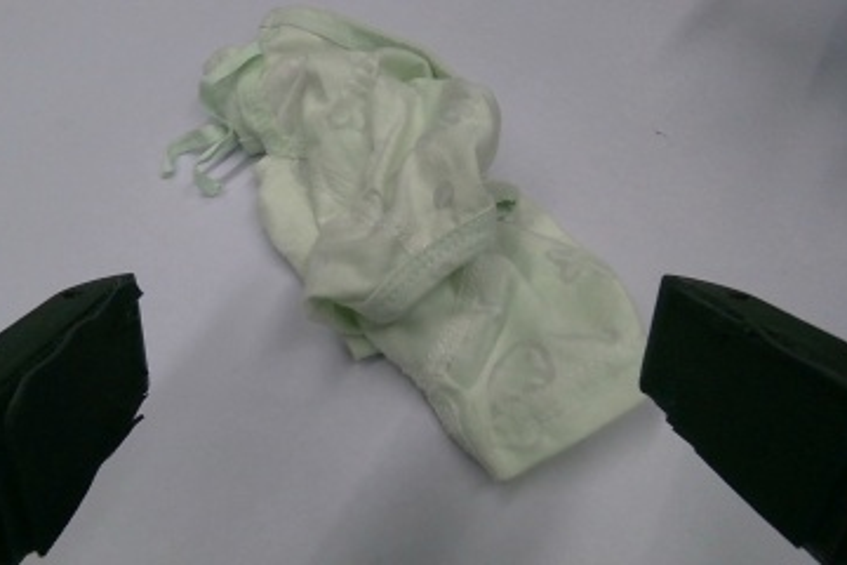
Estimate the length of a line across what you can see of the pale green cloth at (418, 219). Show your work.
True span: about 19.4 cm
Edge pixels: (245, 48), (616, 415)
Span in pixels = sqrt((616 - 245)^2 + (415 - 48)^2) = 522 px
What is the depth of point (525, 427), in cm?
14.9
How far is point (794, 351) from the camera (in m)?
0.065
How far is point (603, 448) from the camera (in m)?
0.151
